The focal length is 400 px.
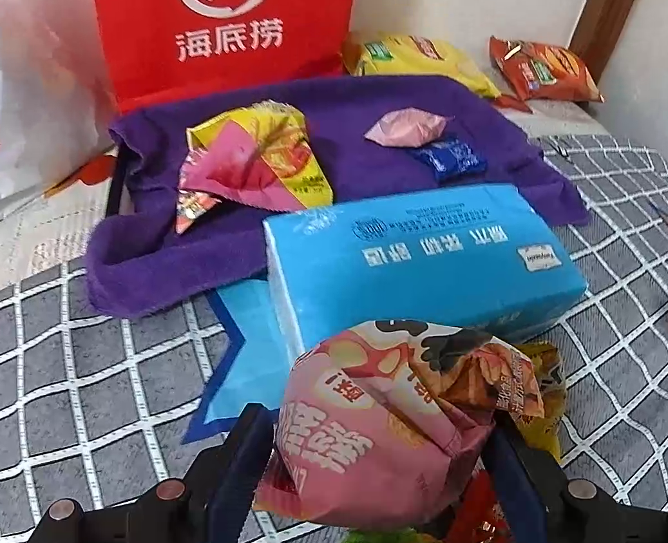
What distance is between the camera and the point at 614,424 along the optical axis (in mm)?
182

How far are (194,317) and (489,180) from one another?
0.249 m

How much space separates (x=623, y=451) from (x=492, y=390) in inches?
6.19

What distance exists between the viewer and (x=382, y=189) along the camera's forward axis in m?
0.295

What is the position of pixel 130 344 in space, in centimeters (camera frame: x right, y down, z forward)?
(-12.0, 3.9, 20.8)

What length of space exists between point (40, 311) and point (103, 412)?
0.093 metres

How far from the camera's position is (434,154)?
0.991 feet

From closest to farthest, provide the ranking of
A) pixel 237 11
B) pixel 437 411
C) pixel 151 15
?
pixel 437 411 < pixel 151 15 < pixel 237 11

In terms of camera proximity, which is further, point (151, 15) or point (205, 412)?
point (151, 15)

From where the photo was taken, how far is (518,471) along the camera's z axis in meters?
0.076

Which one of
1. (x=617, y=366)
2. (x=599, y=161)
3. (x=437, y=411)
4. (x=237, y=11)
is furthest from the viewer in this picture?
(x=599, y=161)

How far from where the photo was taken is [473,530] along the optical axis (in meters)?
0.138

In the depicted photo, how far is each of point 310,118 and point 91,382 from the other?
289 mm

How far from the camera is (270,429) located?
0.351 ft

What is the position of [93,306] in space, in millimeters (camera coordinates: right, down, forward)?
(-154, 18, 218)

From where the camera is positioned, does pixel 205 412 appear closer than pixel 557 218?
Yes

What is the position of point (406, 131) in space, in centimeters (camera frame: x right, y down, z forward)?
(5.9, -12.1, 32.0)

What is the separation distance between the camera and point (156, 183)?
0.287m

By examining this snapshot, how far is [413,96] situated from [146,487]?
0.400 metres

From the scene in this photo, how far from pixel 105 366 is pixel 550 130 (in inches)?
19.49

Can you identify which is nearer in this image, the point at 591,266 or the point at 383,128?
the point at 591,266

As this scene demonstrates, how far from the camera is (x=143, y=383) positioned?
0.193 metres

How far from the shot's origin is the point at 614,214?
12.05 inches
